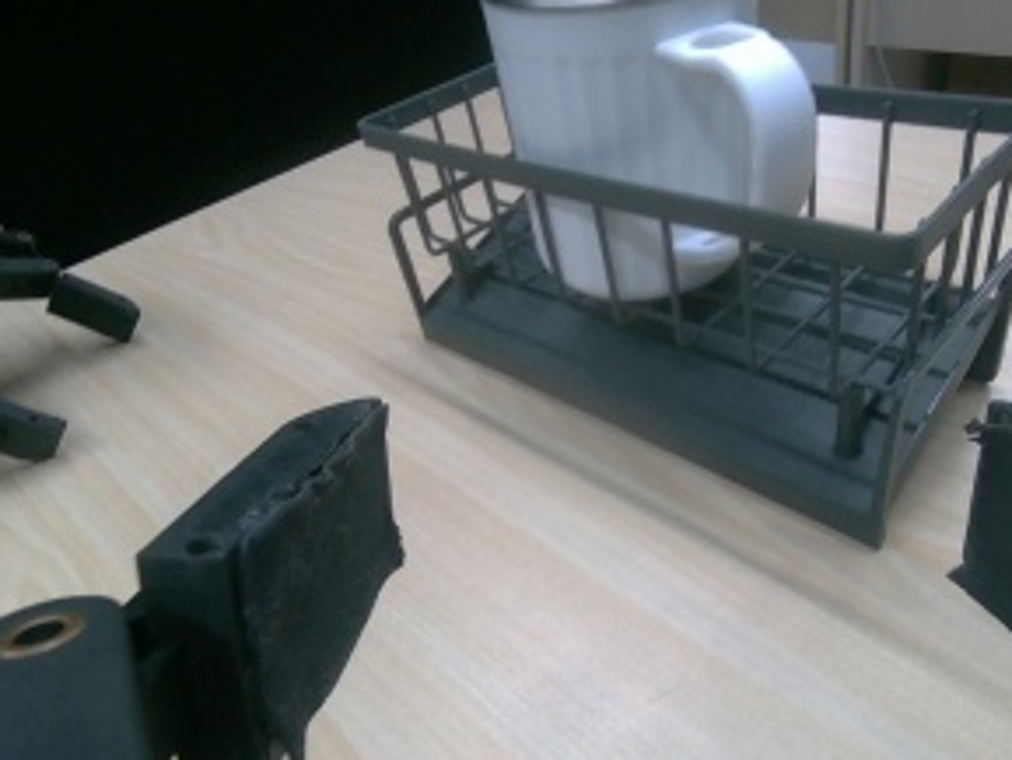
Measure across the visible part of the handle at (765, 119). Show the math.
Physical size: about 5.1 cm
Opposite edges: (709, 29), (807, 186)
Size in the image = sqrt((807 - 709)^2 + (186 - 29)^2) = 185 px
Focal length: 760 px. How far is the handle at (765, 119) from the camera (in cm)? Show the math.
Depth = focal length * physical size / size in the image = 760 * 5.1 / 185 = 21.0 cm
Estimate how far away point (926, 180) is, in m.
0.420
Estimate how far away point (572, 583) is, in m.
0.239
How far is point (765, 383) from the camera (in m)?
0.266
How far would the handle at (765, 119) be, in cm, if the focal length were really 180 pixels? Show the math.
Depth = focal length * physical size / size in the image = 180 * 5.1 / 185 = 5.0 cm
